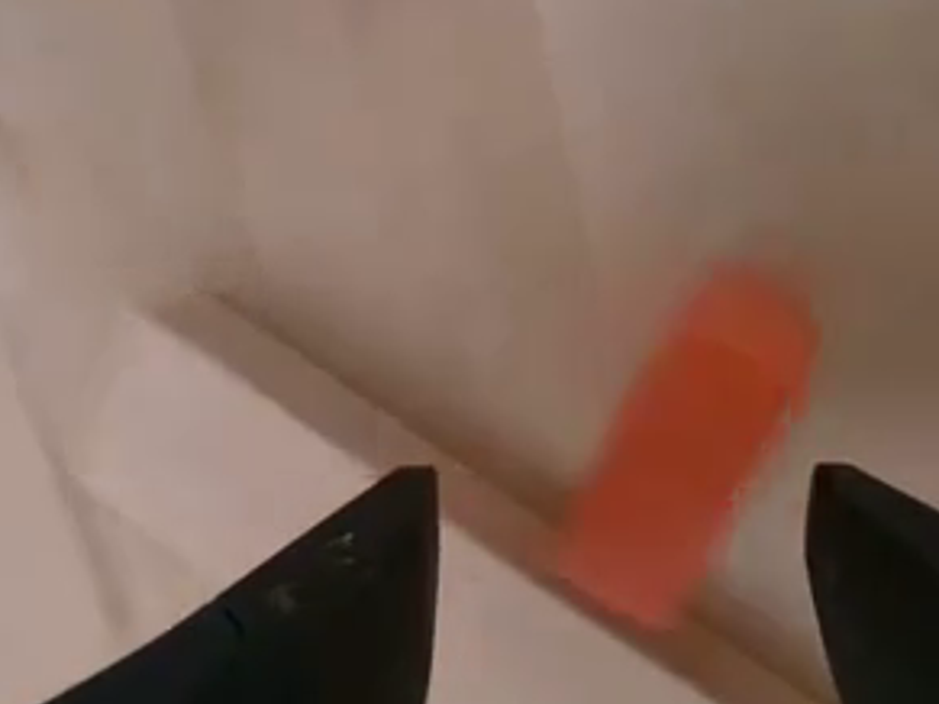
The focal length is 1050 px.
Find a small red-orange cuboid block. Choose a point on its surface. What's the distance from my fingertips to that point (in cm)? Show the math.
Where the fingertips would meet: pixel (637, 525), depth ≈ 11.0 cm
Small red-orange cuboid block: pixel (692, 444), depth ≈ 12.6 cm
Ahead = object depth - fingertip depth = 12.6 - 11.0 = 1.6 cm
Right of the fingertips ≈ 0.8 cm
Down from the fingertips ≈ -0.7 cm
Distance = √(ahead² + right² + down²) = √(1.6² + 0.8² + (-0.7)²) = 1.9 cm
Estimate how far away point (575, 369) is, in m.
0.138
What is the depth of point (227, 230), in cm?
14.8
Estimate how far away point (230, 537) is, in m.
0.160
